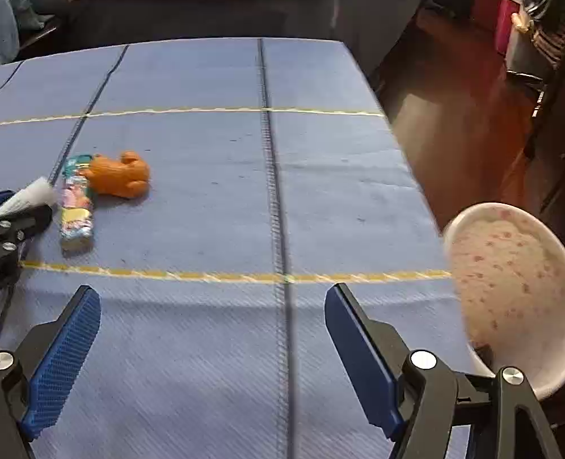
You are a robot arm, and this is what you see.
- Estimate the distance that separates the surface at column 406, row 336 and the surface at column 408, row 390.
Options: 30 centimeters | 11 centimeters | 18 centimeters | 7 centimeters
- 11 centimeters
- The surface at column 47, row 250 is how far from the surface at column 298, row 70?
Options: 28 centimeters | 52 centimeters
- 28 centimeters
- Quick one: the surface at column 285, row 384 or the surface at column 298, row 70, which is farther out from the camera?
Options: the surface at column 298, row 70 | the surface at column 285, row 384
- the surface at column 298, row 70
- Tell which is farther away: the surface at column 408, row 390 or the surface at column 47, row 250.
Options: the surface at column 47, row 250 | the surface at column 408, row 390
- the surface at column 47, row 250
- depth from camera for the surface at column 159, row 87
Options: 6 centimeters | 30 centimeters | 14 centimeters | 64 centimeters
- 30 centimeters
